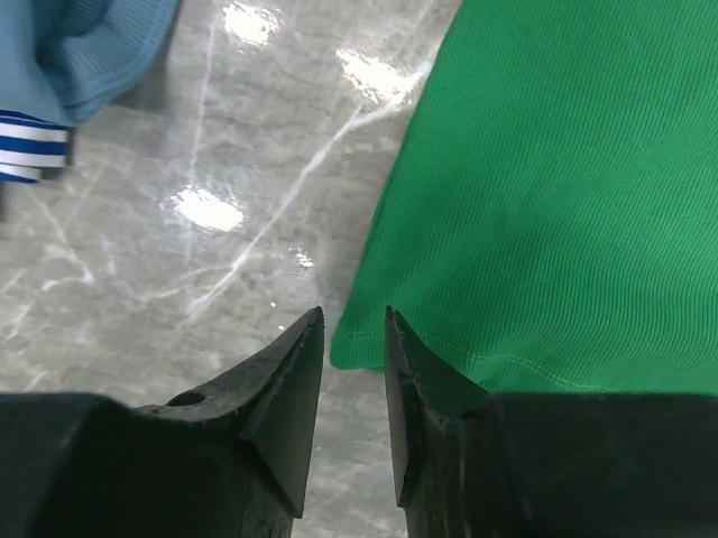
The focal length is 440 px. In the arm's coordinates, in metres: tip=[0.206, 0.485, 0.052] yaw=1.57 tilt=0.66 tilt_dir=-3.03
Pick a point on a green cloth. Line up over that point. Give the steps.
Green cloth: at (542, 241)
Where the gripper would land: (360, 300)
Gap right in the image ≈ 0.069 m
Gap up in the image ≈ 0.023 m
Image right, in the arm's axes = (cos(yaw), sin(yaw)) = (cos(1.57), sin(1.57)) = (0.001, 1.000)
Image up, in the arm's axes = (-sin(yaw), cos(yaw)) = (-1.000, 0.001)
Move = gap right × image right + gap up × image up = 0.069 × (0.001, 1.000) + 0.023 × (-1.000, 0.001) = (-0.023, 0.069) m
New position = tip + move = (0.206, 0.485) + (-0.023, 0.069) = (0.183, 0.554) m
Length of the move = √((-0.023)² + 0.069²) = 0.073 m
Lined up to begin with (within 0.02 m)? 0.073 ≥ 0.02, so no
